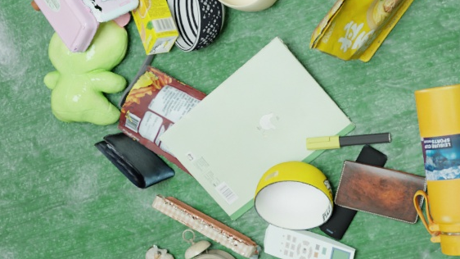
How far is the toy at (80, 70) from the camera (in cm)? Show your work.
Endpoints: (105, 22), (105, 125)
Physical size ≈ 16.9 cm
Size in the image = 125 - 22 = 103 px
Focal length ≈ 750 px
Distance from the camera = focal length * physical size / size in the image = 750 * 16.9 / 103 = 123.1 cm
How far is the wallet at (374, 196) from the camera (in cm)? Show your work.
Endpoints: (343, 167), (425, 187)
Physical size ≈ 12.4 cm
Size in the image = sqrt((425 - 343)^2 + (187 - 167)^2) = 84 px
Distance from the camera = focal length * physical size / size in the image = 750 * 12.4 / 84 = 110.7 cm
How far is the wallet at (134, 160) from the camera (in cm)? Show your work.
Endpoints: (108, 135), (159, 182)
Physical size ≈ 11.2 cm
Size in the image = sqrt((159 - 108)^2 + (182 - 135)^2) = 69 px
Distance from the camera = focal length * physical size / size in the image = 750 * 11.2 / 69 = 121.7 cm
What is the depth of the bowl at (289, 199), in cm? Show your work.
Endpoints: (255, 195), (333, 195)
Physical size ≈ 11.7 cm
Size in the image = 333 - 255 = 78 px
Distance from the camera = focal length * physical size / size in the image = 750 * 11.7 / 78 = 112.5 cm
